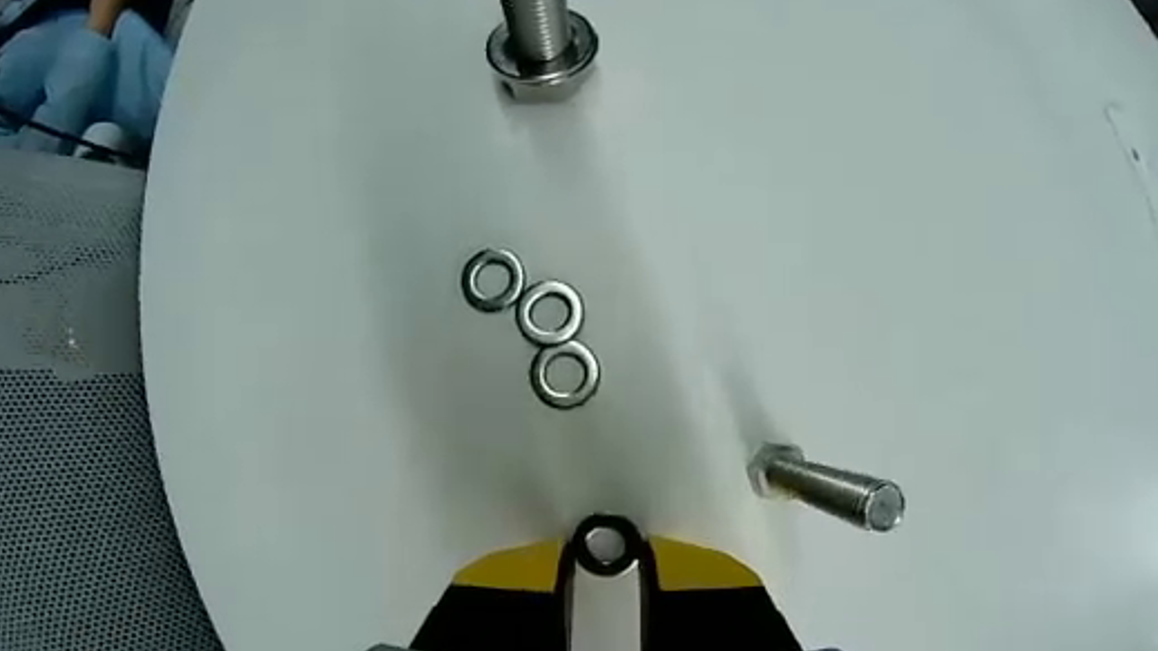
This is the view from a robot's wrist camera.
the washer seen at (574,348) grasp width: 0.019m
